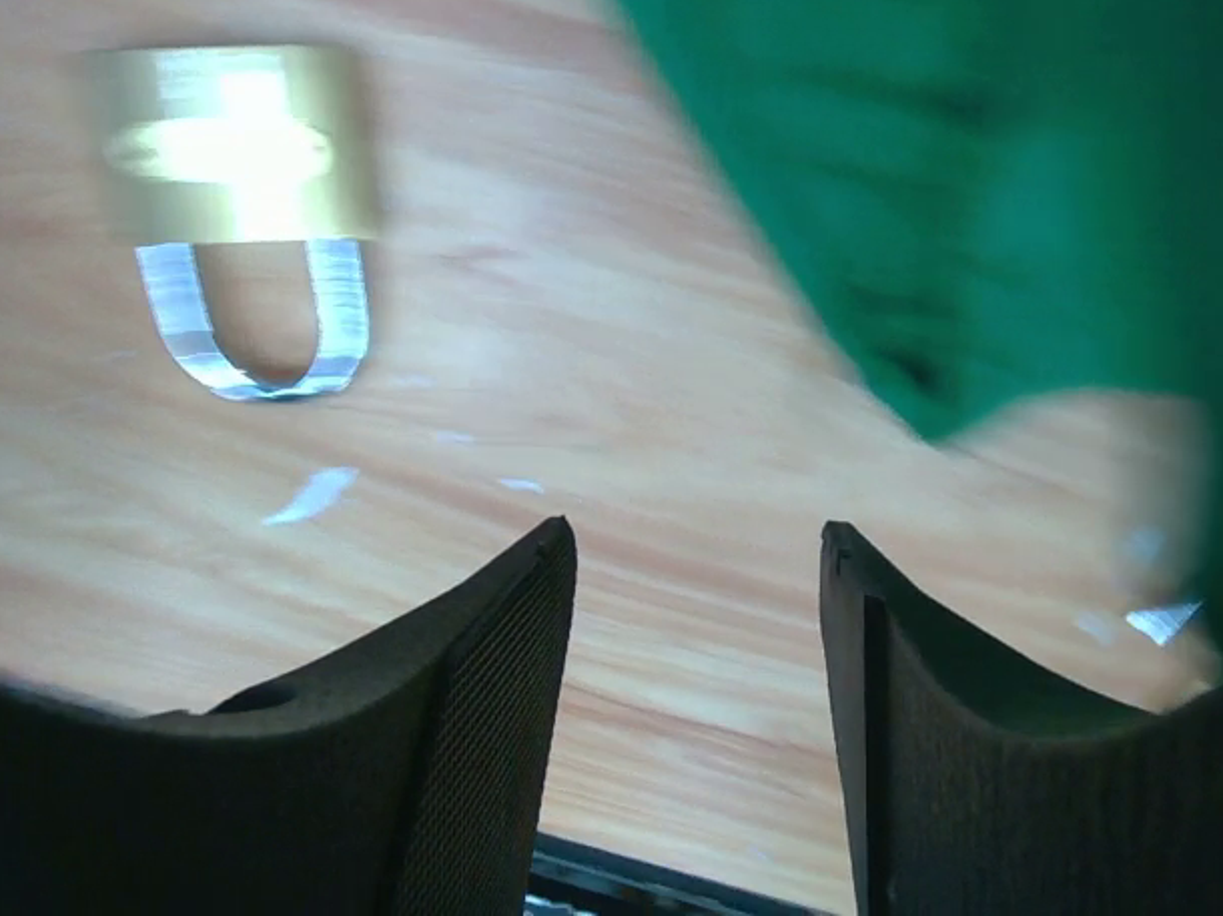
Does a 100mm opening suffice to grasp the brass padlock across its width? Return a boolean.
True
